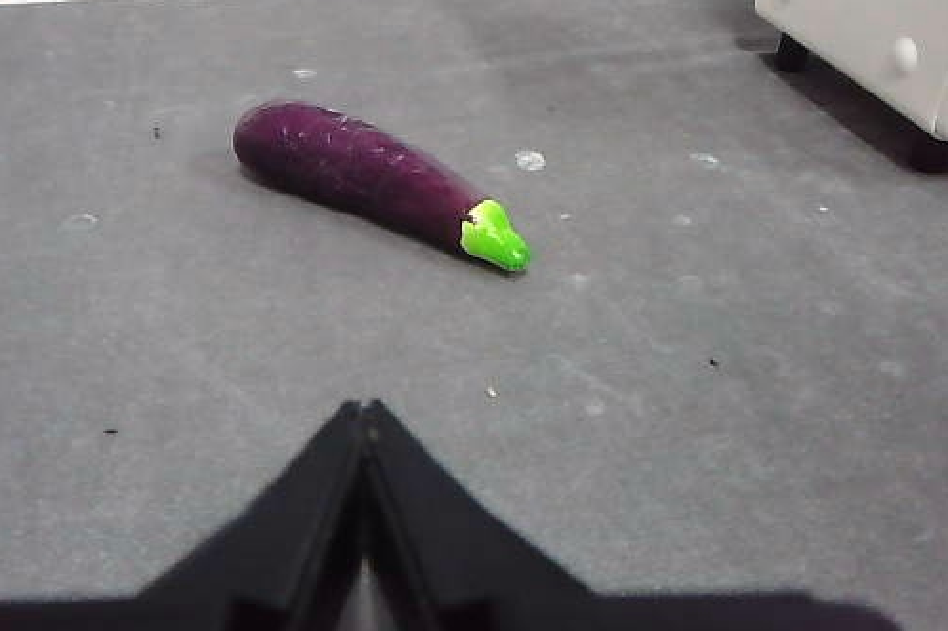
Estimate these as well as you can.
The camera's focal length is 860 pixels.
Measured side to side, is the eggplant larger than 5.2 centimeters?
no
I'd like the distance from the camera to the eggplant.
38.7 centimeters
